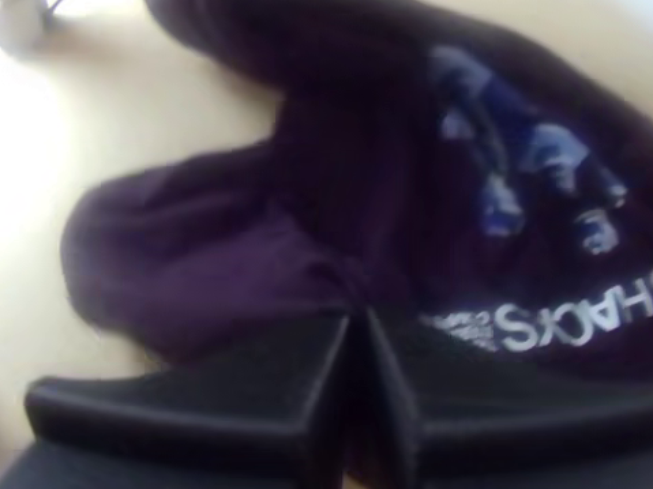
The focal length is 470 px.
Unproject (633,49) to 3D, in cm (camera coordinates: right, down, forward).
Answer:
(34.0, -21.1, 40.6)

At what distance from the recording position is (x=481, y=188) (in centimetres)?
27.4

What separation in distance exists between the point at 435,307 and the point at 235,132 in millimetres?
181

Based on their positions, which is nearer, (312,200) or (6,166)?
(312,200)

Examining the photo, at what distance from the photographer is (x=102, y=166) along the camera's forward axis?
29.8 cm

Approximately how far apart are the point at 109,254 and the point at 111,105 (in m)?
0.175

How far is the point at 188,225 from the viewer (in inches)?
8.67

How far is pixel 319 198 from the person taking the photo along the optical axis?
24.4 centimetres

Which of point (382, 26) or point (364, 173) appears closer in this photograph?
point (364, 173)

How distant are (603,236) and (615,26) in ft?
1.121

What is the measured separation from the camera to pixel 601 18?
43.8 cm

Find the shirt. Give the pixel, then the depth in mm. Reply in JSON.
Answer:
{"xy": [211, 236], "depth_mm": 222}

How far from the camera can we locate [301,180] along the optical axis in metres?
0.245

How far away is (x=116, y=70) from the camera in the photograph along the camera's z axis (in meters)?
0.356

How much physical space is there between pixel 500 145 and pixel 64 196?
0.294 m

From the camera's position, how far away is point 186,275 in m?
0.208

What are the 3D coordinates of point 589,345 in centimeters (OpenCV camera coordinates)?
(14.2, 5.9, 22.4)

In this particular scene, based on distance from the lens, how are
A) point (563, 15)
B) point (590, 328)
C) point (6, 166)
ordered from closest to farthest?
point (590, 328)
point (6, 166)
point (563, 15)
